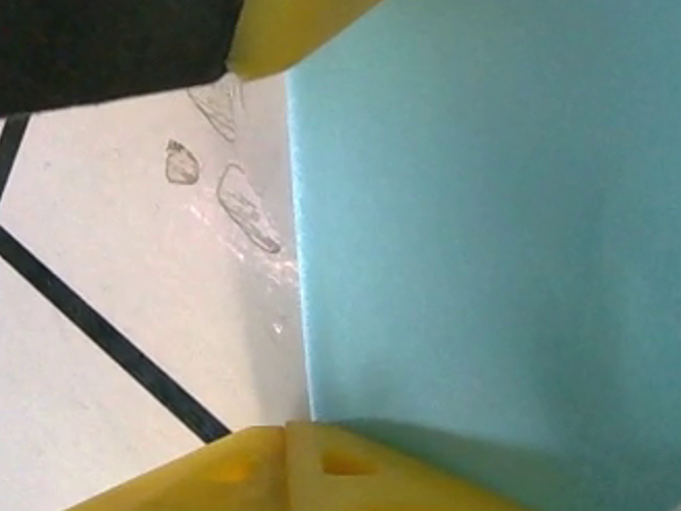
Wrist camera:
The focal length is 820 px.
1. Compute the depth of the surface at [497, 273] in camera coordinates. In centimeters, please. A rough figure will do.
About 8 cm.
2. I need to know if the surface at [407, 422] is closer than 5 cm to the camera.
No.
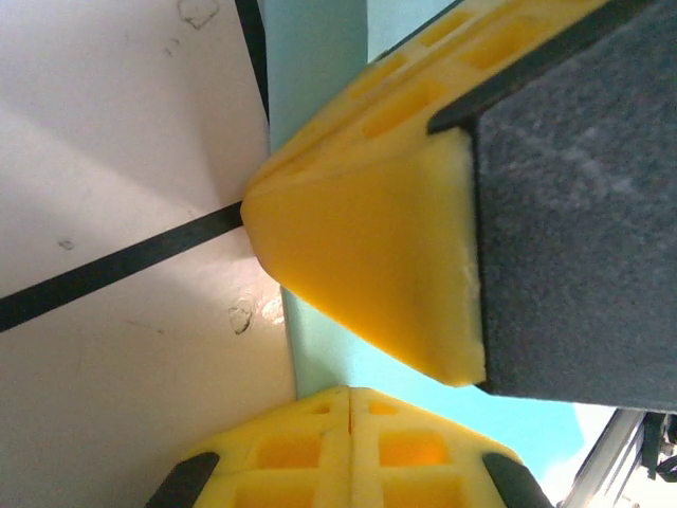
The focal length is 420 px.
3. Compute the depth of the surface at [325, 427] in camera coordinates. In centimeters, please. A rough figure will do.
About 7 cm.
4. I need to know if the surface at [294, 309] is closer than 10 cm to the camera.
Yes.
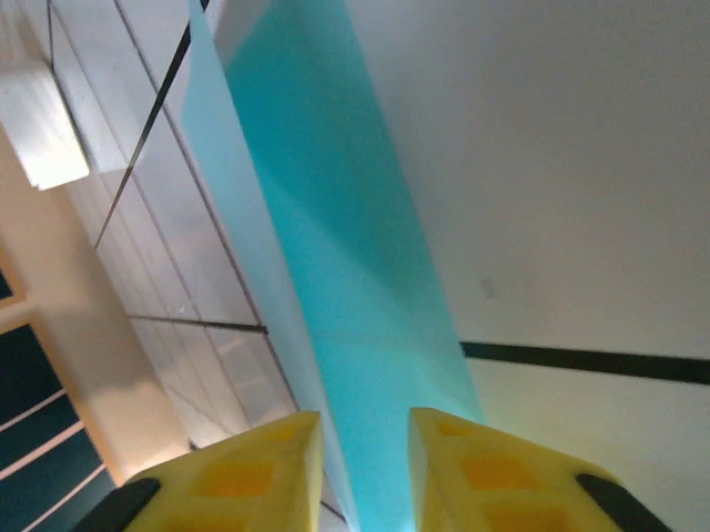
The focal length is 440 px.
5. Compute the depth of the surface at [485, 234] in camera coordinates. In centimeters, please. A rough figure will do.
About 8 cm.
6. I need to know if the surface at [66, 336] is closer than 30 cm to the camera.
No.
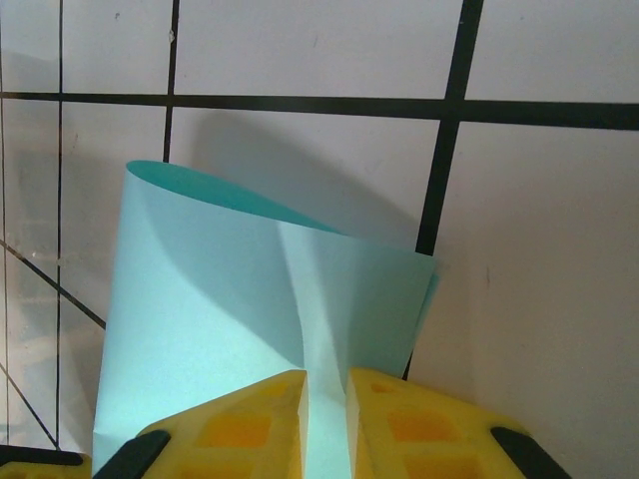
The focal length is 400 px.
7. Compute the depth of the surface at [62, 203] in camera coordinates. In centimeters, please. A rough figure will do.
About 20 cm.
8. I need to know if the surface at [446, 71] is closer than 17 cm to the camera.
Yes.
